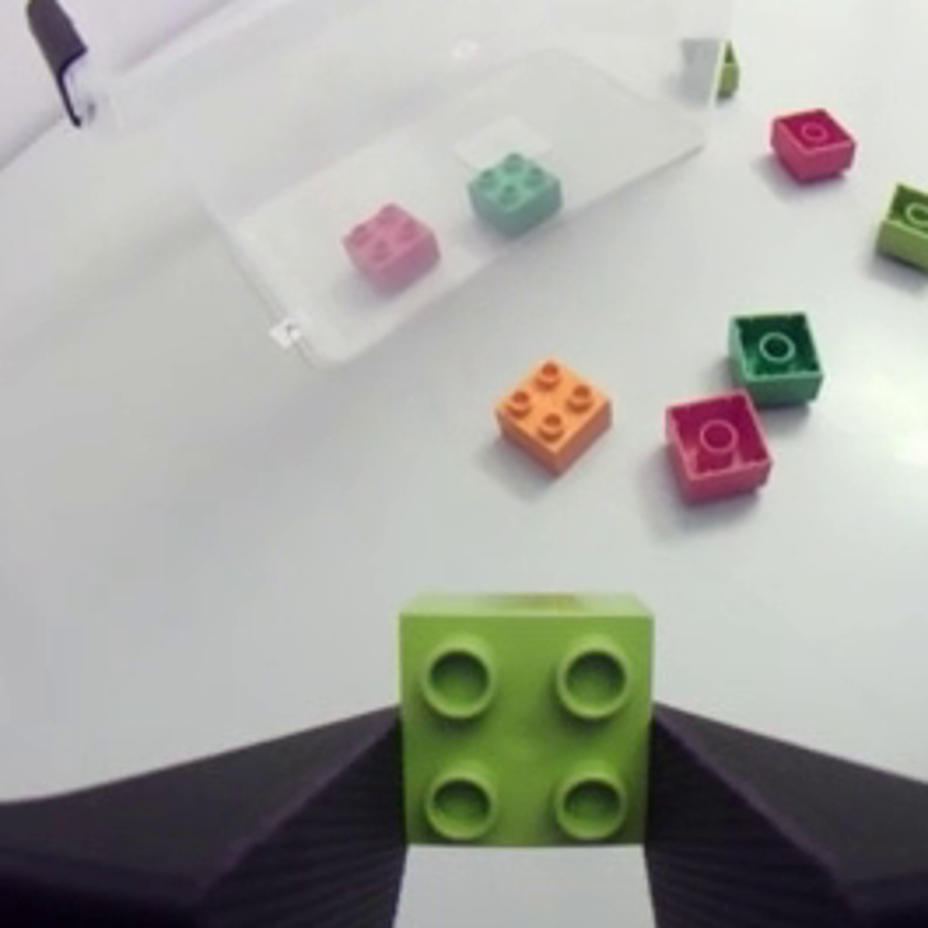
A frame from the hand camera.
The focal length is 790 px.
In this image, is the lime brick narrower than 1 centimetre? no
